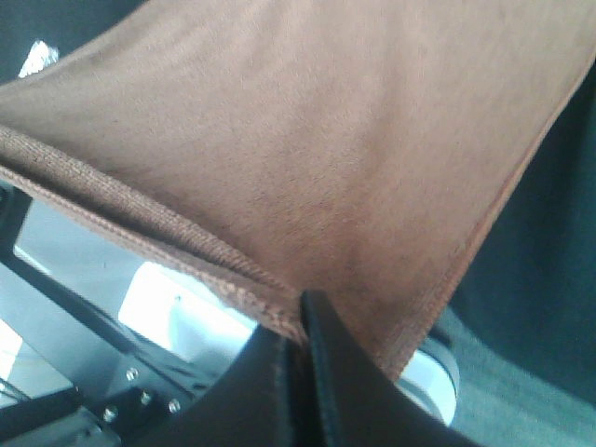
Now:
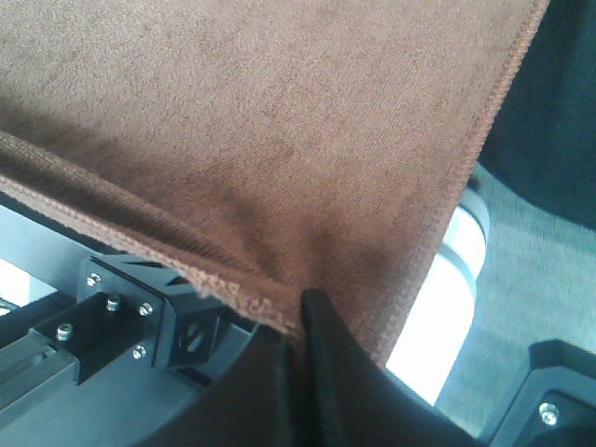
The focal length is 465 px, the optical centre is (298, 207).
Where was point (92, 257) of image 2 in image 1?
[134, 352]
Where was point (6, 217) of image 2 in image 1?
[49, 310]
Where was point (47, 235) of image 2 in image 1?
[83, 330]
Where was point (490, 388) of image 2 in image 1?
out of view
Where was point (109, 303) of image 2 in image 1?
[144, 396]
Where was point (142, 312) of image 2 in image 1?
[171, 409]
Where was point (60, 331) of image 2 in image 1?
[108, 411]
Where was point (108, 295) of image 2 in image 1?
[143, 389]
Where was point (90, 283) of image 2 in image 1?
[129, 377]
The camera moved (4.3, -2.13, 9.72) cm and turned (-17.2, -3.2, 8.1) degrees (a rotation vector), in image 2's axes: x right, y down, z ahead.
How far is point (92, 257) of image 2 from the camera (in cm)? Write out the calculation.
Same point in image 1: (134, 352)
Lens distortion: small
With the camera's turn undone = (134, 352) rotated by (17.2, 3.2, -8.1) degrees = (181, 225)
Parallax in x = 181 - 92 = 89 px
Pixels from centre = 181 - 298 = -117 px
Depth = (focal length * move right - pixels from centre * move ahead) / parallax = (465 * 4.3 - (-117) * 9.72) / 89 = (1999.5 - (-1137.24)) / 89 = 3136.74 / 89 = 35.2 cm
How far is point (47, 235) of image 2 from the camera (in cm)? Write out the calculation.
Same point in image 1: (83, 330)
Lens distortion: small
With the camera's turn undone = (83, 330) rotated by (17.2, 3.2, -8.1) degrees = (130, 212)
Parallax in x = 130 - 47 = 83 px
Pixels from centre = 130 - 298 = -168 px
Depth = (focal length * move right - pixels from centre * move ahead) / parallax = (465 * 4.3 - (-168) * 9.72) / 83 = (1999.5 - (-1632.96)) / 83 = 3632.46 / 83 = 43.8 cm
